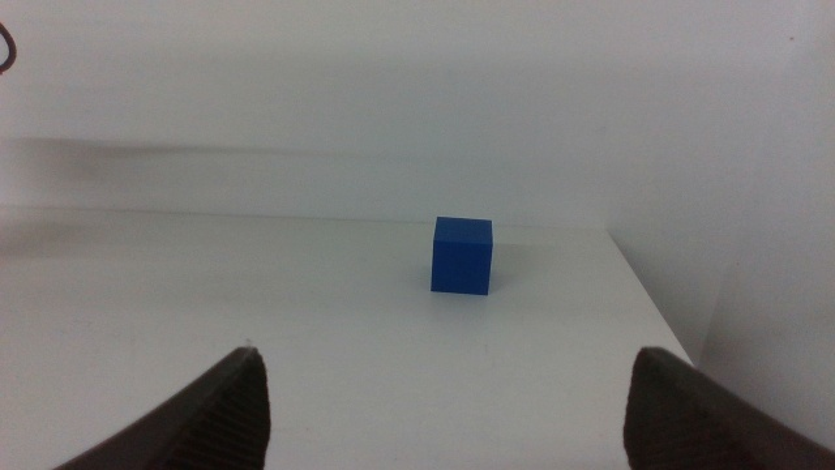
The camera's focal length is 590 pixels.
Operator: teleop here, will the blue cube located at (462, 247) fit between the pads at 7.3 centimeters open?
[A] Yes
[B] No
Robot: A
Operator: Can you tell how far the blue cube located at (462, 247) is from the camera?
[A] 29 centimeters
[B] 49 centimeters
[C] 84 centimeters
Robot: B
